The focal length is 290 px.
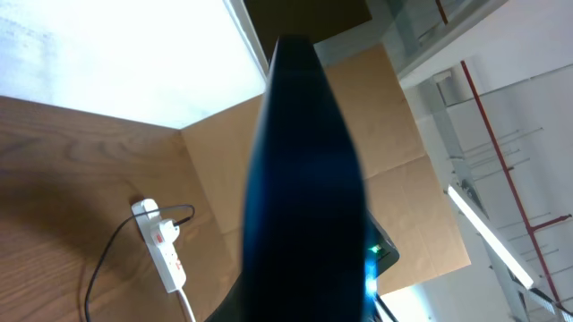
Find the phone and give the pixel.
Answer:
(304,179)

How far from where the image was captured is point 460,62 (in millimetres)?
2828

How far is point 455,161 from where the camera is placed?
3.24m

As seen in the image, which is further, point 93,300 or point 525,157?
point 525,157

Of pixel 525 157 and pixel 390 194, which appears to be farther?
pixel 525 157

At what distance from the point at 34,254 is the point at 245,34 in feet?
1.58

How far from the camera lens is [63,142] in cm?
50.0

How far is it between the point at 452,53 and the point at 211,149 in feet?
7.52

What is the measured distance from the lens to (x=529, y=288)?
2.52m

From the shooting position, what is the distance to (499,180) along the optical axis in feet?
9.51

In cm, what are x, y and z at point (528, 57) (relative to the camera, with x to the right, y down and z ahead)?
(225.4, -97.5, 270.3)

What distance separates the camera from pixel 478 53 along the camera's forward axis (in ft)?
8.96

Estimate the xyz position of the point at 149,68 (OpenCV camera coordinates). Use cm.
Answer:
(-25.3, -16.9, 52.7)

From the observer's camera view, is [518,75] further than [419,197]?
Yes

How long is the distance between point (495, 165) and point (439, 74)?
44.31 inches

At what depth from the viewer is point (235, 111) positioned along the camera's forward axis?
1.03 metres

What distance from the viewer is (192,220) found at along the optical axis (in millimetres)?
865

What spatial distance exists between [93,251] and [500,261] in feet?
12.68
